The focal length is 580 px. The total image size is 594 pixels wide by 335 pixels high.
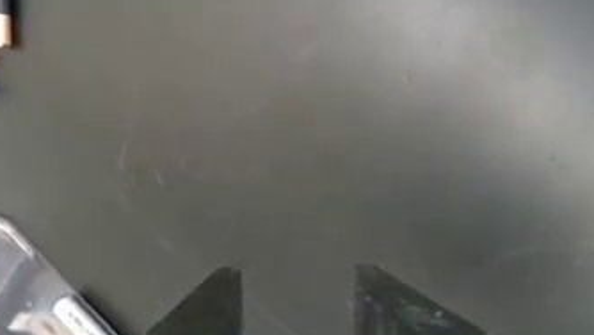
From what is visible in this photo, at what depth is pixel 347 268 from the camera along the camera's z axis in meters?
0.231

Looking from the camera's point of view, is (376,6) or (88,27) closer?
(376,6)

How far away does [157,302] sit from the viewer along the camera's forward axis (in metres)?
0.256

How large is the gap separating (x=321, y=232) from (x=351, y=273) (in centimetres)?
2.0

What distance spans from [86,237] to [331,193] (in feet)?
0.397

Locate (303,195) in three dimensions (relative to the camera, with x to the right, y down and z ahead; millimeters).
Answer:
(2, 11, 235)

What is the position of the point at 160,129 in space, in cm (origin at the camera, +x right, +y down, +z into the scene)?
(-6.1, -1.7, 25.3)

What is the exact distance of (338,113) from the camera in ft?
0.756

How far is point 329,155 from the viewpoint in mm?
232

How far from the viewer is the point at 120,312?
262 mm

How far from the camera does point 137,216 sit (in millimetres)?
258

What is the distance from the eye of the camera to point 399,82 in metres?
0.224

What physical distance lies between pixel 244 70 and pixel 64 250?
12.5 cm

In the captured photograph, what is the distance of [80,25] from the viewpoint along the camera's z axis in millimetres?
265

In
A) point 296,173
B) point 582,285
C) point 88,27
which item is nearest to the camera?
point 582,285

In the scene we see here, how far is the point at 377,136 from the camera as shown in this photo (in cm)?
22.6

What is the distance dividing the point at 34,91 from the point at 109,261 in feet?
0.299

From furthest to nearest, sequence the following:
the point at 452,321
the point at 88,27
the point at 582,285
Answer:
the point at 88,27
the point at 582,285
the point at 452,321

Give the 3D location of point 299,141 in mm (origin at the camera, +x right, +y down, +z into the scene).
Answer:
(0, -10, 235)

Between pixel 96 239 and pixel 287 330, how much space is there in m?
0.100

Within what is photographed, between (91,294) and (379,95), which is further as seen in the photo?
(91,294)

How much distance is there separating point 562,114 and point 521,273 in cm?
5.7
